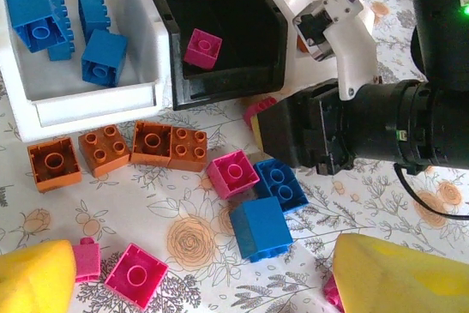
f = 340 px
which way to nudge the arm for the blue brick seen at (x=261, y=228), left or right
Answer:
From what I can see, right.
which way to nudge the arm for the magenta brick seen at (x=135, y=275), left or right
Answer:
From what I can see, left.
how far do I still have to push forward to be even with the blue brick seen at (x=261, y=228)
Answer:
12.6 cm along the approach axis.
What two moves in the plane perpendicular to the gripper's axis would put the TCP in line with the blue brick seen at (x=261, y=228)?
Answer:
Shift 4.6 cm to the right and 10.4 cm down.
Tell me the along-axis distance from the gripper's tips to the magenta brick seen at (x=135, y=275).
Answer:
8.9 cm along the approach axis.
